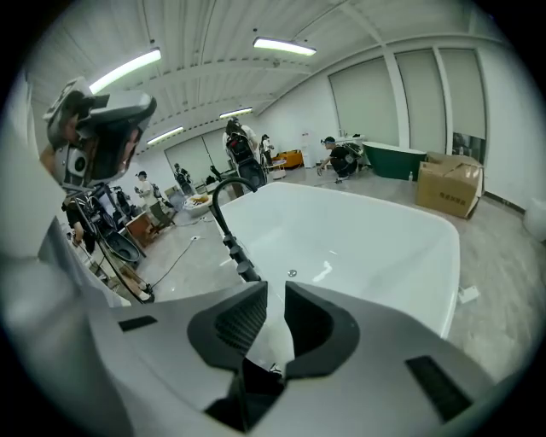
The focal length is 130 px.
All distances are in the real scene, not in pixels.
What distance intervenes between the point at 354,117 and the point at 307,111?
60.58 inches

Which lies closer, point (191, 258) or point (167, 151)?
point (191, 258)

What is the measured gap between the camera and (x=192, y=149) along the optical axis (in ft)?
15.155

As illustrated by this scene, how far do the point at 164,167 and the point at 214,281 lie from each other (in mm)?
5648

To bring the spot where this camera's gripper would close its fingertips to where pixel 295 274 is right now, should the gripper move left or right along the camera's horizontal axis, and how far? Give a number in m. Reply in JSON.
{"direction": "right", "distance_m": 0.142}

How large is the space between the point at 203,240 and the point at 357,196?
2.082 m

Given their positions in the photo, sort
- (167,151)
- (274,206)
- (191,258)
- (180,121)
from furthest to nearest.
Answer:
1. (167,151)
2. (180,121)
3. (191,258)
4. (274,206)

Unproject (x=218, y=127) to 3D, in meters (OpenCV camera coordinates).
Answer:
(-2.528, -4.059, 4.726)

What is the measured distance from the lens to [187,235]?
7.309 ft

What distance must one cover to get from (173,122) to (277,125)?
3.727 m

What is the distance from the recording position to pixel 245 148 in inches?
58.40

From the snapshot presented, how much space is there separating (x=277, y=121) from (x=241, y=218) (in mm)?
5076

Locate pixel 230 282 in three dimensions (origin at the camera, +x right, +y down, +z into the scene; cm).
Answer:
(-42.1, 58.1, 109.7)

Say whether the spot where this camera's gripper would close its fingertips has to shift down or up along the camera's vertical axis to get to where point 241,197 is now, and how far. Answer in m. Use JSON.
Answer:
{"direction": "up", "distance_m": 0.265}

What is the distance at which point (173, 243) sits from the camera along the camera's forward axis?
82.23 inches

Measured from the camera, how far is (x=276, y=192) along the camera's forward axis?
4.261ft

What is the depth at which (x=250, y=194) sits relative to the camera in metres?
1.237

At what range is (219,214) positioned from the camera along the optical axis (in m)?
0.540

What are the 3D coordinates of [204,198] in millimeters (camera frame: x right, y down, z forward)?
(-2006, -590, 3318)

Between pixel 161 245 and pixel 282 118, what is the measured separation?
5493 mm

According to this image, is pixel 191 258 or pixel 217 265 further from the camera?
pixel 191 258

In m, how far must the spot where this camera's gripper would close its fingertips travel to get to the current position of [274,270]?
0.898

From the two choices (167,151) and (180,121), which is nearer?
(180,121)

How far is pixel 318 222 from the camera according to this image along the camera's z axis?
948mm

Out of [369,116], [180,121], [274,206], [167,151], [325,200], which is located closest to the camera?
[325,200]

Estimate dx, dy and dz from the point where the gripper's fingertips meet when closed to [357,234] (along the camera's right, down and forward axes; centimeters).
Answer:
(49.9, 3.6, 59.5)

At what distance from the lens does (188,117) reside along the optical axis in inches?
111.65
